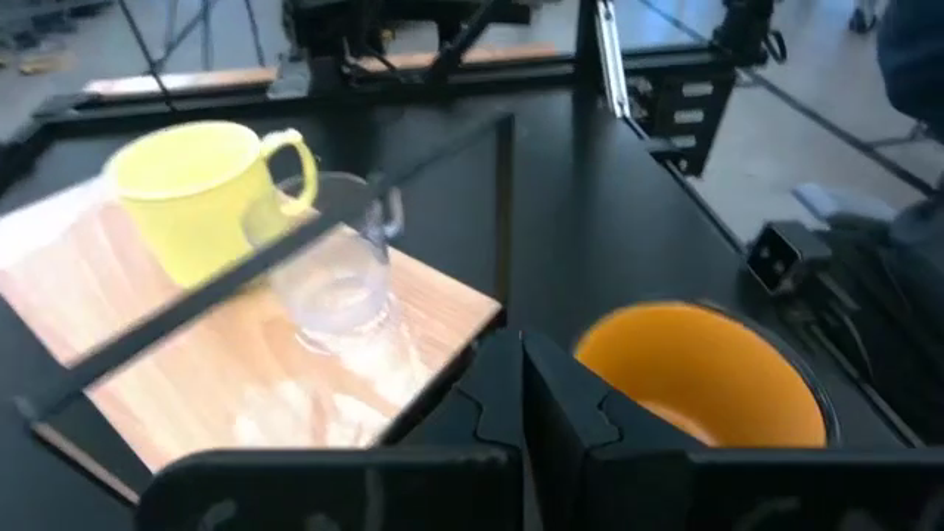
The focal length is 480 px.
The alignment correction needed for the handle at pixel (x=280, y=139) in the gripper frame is 15 centimeters to the left and 3 centimeters up.
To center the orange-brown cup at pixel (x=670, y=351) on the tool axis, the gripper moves 10 centimeters to the right and 7 centimeters down.
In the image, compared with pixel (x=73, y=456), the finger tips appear higher.
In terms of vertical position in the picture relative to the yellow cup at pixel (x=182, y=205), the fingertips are further down.
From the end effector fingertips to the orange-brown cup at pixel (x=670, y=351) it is 18 centimeters.
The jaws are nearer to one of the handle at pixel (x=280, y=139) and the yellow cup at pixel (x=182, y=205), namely the yellow cup.
